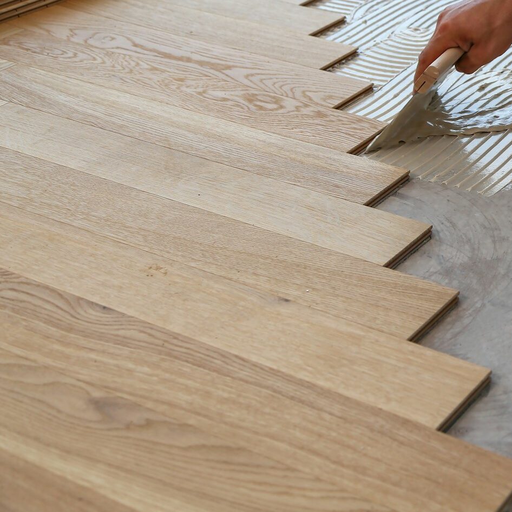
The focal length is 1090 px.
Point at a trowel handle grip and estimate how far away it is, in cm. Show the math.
Pixel: (438, 69)
Edge pixels: (415, 90), (461, 48)
Apparent size = √((461 − 415)² + (90 − 48)²) = 62 px
Physical size ≈ 8.9 cm
Distance = focal length × physical size / apparent size = 1090 × 8.9 / 62 = 156.5 cm
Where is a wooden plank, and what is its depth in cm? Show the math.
Pixel: (195, 56)
Edge pixels: (11, 23), (365, 88)
Apparent size = √((365 − 11)² + (88 − 23)²) = 360 px
Physical size ≈ 60.0 cm
Distance = focal length × physical size / apparent size = 1090 × 60.0 / 360 = 181.7 cm
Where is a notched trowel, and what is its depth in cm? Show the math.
Pixel: (417, 99)
Edge pixels: (368, 151), (458, 47)
Apparent size = √((458 − 368)² + (151 − 47)²) = 138 px
Physical size ≈ 20.0 cm
Distance = focal length × physical size / apparent size = 1090 × 20.0 / 138 = 158.0 cm
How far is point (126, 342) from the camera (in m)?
1.240
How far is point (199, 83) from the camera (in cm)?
173.2
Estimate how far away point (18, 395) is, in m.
1.186
